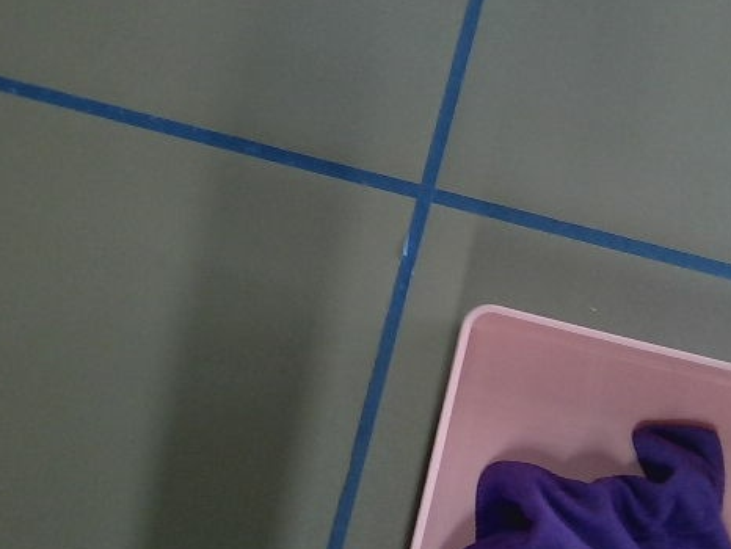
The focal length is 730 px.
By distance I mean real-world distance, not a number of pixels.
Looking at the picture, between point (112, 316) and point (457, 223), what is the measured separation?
0.783 feet

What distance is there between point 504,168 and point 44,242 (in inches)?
12.30

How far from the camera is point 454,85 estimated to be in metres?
0.49

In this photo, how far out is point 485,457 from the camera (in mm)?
472

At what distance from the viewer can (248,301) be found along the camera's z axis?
48.7cm

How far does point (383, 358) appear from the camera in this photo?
48.2 centimetres

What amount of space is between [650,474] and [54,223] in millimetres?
426

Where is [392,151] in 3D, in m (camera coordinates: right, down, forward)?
(0.019, -0.083, 0.487)

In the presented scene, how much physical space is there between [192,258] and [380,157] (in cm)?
14.3

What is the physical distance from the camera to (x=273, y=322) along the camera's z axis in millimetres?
486

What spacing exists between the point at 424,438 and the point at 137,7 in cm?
35.0

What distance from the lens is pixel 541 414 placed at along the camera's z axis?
1.547 ft

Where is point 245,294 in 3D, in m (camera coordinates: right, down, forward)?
(-0.080, 0.013, 0.487)

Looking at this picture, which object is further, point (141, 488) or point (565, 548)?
point (141, 488)

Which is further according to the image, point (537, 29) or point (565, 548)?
point (537, 29)

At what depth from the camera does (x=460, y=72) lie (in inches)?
19.15

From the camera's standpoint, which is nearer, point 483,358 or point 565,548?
point 565,548

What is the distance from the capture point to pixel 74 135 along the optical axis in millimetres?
497

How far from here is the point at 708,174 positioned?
476 millimetres

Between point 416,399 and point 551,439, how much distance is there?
0.301 feet

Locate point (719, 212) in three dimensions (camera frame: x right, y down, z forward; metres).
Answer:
(0.236, -0.041, 0.475)
